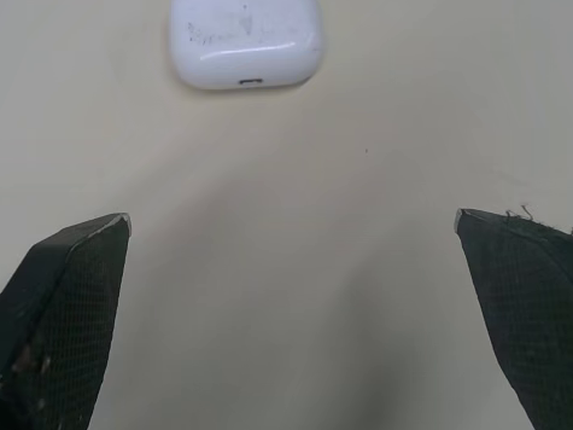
Input: Compute the depth of the point at (298,306) in camera coordinates. [cm]
Output: 13.6 cm
Input: Which sits further from the lens, the point at (251,32) or the point at (56,308)?
Output: The point at (251,32)
Input: In this picture, how far from the camera is the point at (66,397) (cm)?
Output: 6.7 cm
